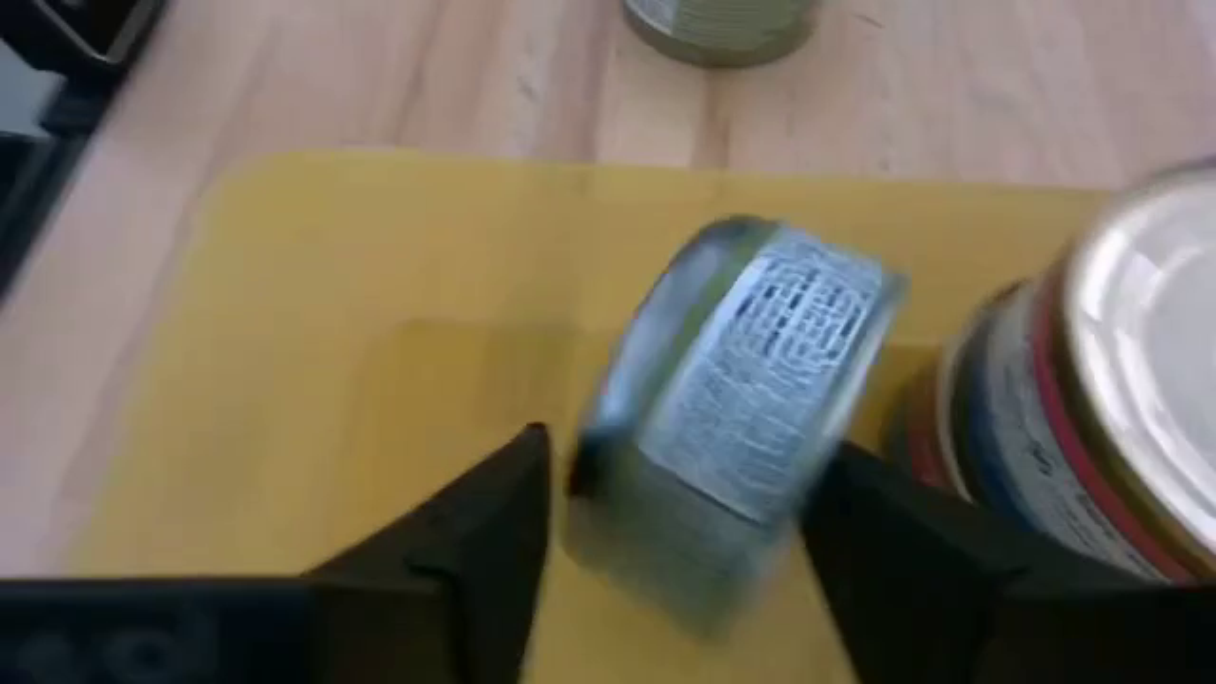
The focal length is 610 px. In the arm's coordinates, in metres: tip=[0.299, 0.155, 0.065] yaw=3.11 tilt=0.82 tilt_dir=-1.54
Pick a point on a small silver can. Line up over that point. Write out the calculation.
Small silver can: at (740, 418)
Where the gripper would land: (669, 446)
Offset right in the picture ≈ 0.010 m
Offset up in the picture ≈ -0.001 m
Picture right, in the arm's axes = (cos(yaw), sin(yaw)) = (cos(3.11), sin(3.11)) = (-1.000, 0.032)
Picture up, in the arm's axes = (-sin(yaw), cos(yaw)) = (-0.032, -1.000)
Move = offset right · picture right + offset up · picture up = 0.010 · (-1.000, 0.032) + (-0.001) · (-0.032, -1.000) = (-0.010, 0.001) m
New position = tip + move = (0.299, 0.155) + (-0.010, 0.001) = (0.289, 0.156) m
Length of the move = √((-0.010)² + 0.001²) = 0.010 m
Already lined up (within 0.02 m)? 0.010 < 0.02, so yes
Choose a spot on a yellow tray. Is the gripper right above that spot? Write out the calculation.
Yellow tray: at (342, 380)
Where the gripper would land: (669, 446)
Offset right in the picture ≈ -0.096 m
Offset up in the picture ≈ 0.039 m
Picture right, in the arm's axes = (cos(yaw), sin(yaw)) = (cos(3.11), sin(3.11)) = (-1.000, 0.032)
Picture up, in the arm's axes = (-sin(yaw), cos(yaw)) = (-0.032, -1.000)
Move = offset right · picture right + offset up · picture up = -0.096 · (-1.000, 0.032) + 0.039 · (-0.032, -1.000) = (0.095, -0.042) m
New position = tip + move = (0.299, 0.155) + (0.095, -0.042) = (0.394, 0.113) m
Length of the move = √(0.095² + (-0.042)²) = 0.104 m
Lined up (within 0.02 m)? 0.104 ≥ 0.02, so no
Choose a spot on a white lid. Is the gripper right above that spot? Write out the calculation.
White lid: at (1121, 380)
Where the gripper would land: (669, 446)
Offset right in the picture ≈ 0.069 m
Offset up in the picture ≈ 0.005 m
Picture right, in the arm's axes = (cos(yaw), sin(yaw)) = (cos(3.11), sin(3.11)) = (-1.000, 0.032)
Picture up, in the arm's axes = (-sin(yaw), cos(yaw)) = (-0.032, -1.000)
Move = offset right · picture right + offset up · picture up = 0.069 · (-1.000, 0.032) + 0.005 · (-0.032, -1.000) = (-0.069, -0.003) m
New position = tip + move = (0.299, 0.155) + (-0.069, -0.003) = (0.230, 0.152) m
Length of the move = √((-0.069)² + (-0.003)²) = 0.069 m
Lined up (within 0.02 m)? 0.069 ≥ 0.02, so no
